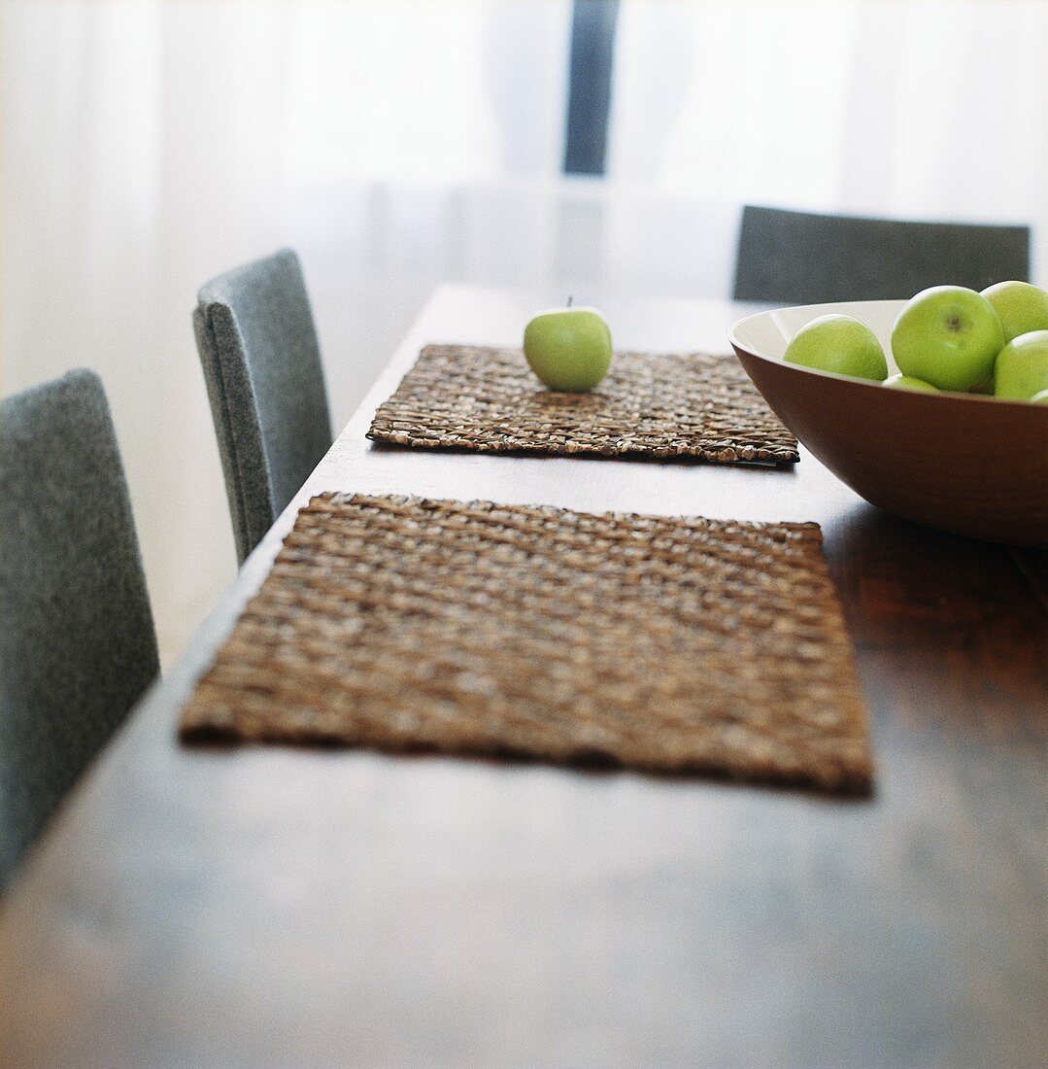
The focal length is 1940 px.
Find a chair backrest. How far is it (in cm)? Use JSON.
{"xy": [262, 388], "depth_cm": 169.9}
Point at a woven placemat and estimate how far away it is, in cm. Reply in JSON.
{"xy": [545, 643], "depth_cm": 108.3}
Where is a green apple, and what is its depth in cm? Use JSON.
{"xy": [948, 338], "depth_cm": 128.4}
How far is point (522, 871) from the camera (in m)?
0.931
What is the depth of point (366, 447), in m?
1.412
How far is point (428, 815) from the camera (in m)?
0.957
